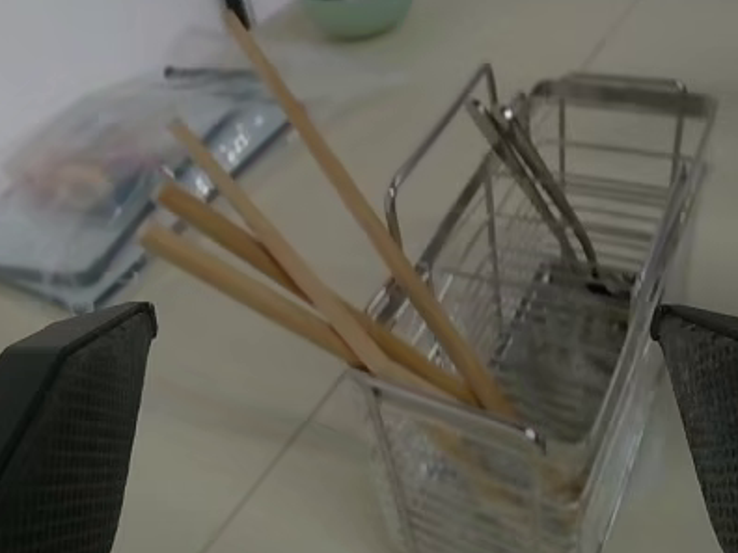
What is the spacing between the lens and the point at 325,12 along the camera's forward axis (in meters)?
0.737

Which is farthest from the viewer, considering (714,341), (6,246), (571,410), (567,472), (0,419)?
(6,246)

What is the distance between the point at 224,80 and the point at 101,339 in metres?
0.699

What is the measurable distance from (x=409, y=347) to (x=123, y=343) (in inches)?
6.76

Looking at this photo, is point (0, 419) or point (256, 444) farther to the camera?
point (256, 444)

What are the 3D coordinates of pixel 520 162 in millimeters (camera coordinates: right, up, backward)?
(63, 47, -311)

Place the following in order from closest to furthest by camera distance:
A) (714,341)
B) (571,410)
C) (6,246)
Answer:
(714,341)
(571,410)
(6,246)

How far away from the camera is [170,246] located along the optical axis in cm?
21.2

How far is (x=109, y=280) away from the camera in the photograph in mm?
532

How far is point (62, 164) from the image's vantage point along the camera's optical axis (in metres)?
0.594

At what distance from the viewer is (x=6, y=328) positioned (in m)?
0.520

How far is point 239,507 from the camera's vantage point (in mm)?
374

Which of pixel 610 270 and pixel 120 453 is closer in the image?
pixel 120 453

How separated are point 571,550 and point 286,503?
0.161 metres

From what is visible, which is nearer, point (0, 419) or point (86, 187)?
point (0, 419)

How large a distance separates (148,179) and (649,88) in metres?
0.403

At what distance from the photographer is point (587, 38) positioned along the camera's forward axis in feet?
2.226

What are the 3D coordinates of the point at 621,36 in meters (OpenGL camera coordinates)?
(0.225, 0.215, -0.668)

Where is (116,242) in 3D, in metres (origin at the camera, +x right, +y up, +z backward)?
(-0.195, 0.026, -0.559)

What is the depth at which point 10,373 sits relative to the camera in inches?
2.78

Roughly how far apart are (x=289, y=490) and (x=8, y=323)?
0.277 meters

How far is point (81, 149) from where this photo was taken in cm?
60.4
